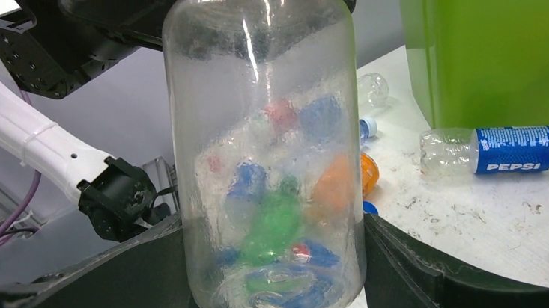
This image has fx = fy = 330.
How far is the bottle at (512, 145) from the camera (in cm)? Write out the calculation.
True size ≈ 5.4 cm
Edges: (512, 127), (513, 172)
Size in the image = √((513 − 512)² + (172 − 127)²) = 45 px
Distance from the camera = focal length × true size / size in the image = 330 × 5.4 / 45 = 39.6 cm
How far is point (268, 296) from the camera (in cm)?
9.6
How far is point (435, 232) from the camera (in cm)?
37.9
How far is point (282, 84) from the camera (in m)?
0.094
